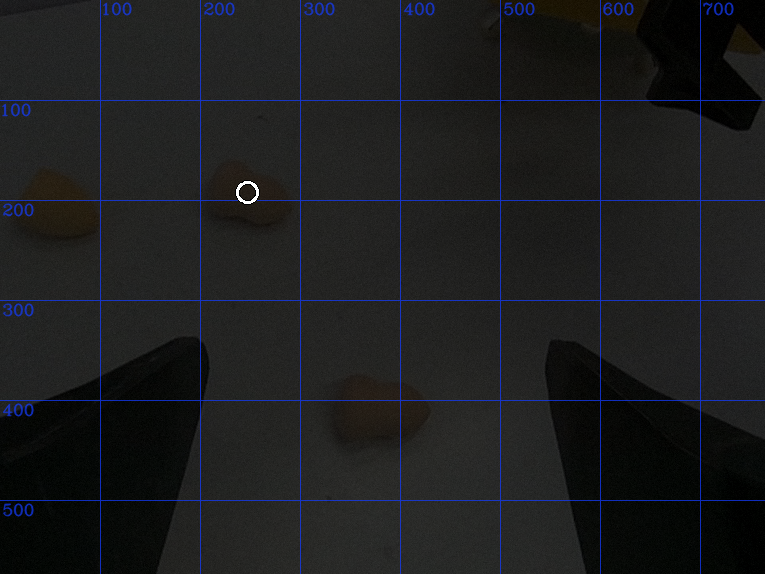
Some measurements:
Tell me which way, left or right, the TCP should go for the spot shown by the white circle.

left

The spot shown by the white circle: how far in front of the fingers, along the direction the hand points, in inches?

9.1

